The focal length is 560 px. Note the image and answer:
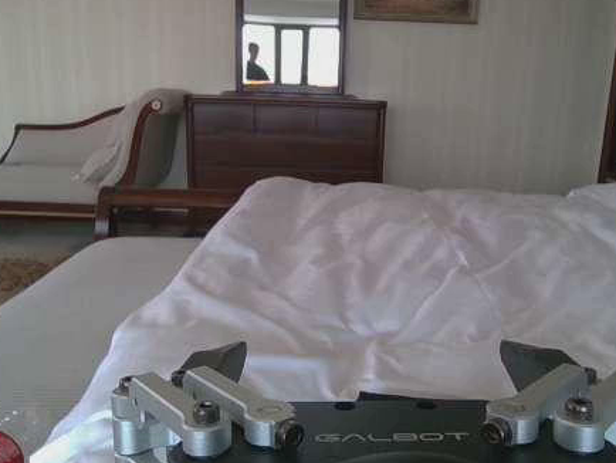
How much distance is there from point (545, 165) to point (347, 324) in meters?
3.45

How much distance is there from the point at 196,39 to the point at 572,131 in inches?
101.32

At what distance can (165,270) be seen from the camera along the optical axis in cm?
145.0

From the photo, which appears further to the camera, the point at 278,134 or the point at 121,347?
the point at 278,134

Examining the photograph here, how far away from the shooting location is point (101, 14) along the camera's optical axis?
357.5 centimetres

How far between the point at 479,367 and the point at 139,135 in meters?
2.71

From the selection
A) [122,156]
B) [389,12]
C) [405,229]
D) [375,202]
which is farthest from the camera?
[389,12]

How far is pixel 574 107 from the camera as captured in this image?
366.0 centimetres

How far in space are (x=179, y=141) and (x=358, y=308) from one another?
2932 mm

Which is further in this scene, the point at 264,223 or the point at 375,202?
the point at 375,202

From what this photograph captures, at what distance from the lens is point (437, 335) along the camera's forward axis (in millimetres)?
707

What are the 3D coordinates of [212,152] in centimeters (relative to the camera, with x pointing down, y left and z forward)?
(-45.4, 54.7, 326.9)

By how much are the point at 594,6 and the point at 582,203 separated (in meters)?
2.57

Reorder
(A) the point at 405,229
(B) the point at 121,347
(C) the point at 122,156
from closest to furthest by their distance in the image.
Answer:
(B) the point at 121,347
(A) the point at 405,229
(C) the point at 122,156

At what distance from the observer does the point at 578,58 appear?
11.769ft

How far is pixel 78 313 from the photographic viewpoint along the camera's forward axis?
3.848ft

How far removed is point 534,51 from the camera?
11.758 ft

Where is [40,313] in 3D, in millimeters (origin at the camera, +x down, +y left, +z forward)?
(166, 541, 1172)

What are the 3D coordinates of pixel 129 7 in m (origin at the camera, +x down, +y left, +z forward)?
(-1.403, 1.113, 3.561)

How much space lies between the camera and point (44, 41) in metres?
3.62

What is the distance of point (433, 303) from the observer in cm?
79.4

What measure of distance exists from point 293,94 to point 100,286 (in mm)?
2380

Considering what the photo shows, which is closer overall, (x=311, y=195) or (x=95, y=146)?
(x=311, y=195)
